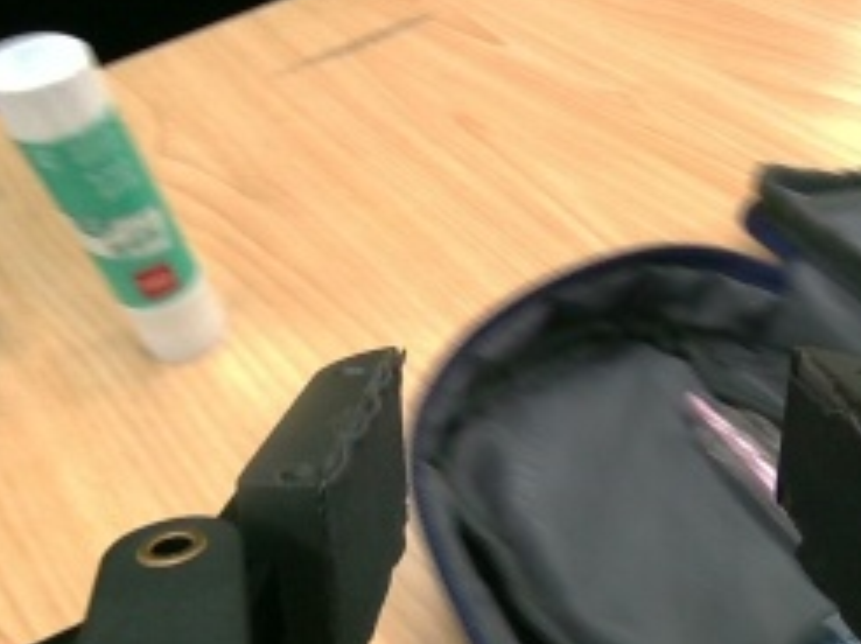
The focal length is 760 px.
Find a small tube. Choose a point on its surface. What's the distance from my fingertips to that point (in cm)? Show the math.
Where the fingertips would meet: pixel (593, 425), depth ≈ 11.2 cm
Small tube: pixel (33, 75), depth ≈ 17.4 cm
Forward = object depth - fingertip depth = 17.4 - 11.2 = 6.2 cm
Right of the fingertips ≈ -12.4 cm
Down from the fingertips ≈ -7.6 cm
Straight-line distance = √(forward² + right² + down²) = √(6.2² + (-12.4)² + (-7.6)²) = 15.8 cm
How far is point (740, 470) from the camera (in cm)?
19.1
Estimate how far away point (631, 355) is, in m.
0.216
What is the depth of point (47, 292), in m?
0.266
